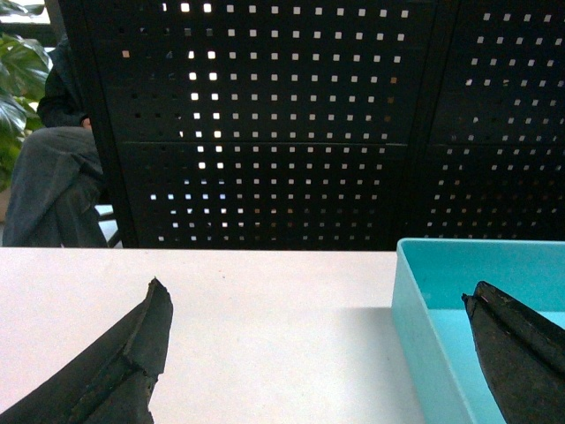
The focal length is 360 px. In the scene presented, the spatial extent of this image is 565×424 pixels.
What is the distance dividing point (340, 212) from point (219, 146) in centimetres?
30.2

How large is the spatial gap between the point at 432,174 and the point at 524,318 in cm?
74.9

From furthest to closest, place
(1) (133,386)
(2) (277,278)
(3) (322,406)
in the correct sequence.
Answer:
1. (2) (277,278)
2. (3) (322,406)
3. (1) (133,386)

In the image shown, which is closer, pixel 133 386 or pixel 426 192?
pixel 133 386

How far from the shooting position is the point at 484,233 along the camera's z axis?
0.860 m

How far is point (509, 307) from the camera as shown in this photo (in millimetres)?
83

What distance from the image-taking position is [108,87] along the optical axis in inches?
25.27

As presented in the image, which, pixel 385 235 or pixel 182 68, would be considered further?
pixel 385 235

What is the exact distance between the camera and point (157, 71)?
2.071 feet

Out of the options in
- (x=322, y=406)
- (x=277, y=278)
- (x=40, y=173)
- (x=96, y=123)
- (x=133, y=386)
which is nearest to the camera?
(x=133, y=386)

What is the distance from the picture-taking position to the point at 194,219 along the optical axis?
0.794m

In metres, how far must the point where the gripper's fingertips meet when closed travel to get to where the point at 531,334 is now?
0.049

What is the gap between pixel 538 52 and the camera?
2.140 feet

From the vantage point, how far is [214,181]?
75.0 centimetres

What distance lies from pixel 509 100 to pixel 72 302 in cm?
82.3

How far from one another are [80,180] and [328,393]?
1042mm

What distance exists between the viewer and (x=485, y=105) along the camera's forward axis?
2.293 ft

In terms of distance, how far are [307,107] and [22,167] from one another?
859 mm

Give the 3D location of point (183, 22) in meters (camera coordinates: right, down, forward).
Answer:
(-0.179, -0.333, 0.592)

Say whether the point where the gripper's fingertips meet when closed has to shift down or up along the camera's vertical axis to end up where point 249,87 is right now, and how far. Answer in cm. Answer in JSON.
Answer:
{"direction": "up", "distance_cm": 26.8}

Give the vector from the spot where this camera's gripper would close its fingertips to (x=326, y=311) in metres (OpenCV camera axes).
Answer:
(0.035, 0.089, 0.337)

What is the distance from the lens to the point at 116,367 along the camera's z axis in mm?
71

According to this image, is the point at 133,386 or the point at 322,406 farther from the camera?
the point at 322,406

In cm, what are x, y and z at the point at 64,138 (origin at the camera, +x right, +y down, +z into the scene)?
(-68.1, -24.9, 106.4)

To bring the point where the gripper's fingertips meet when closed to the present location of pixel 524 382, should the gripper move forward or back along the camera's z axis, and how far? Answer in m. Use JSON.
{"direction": "back", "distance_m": 0.022}

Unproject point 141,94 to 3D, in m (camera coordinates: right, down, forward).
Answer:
(-0.274, -0.232, 0.652)

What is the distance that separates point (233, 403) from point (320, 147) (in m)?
0.518
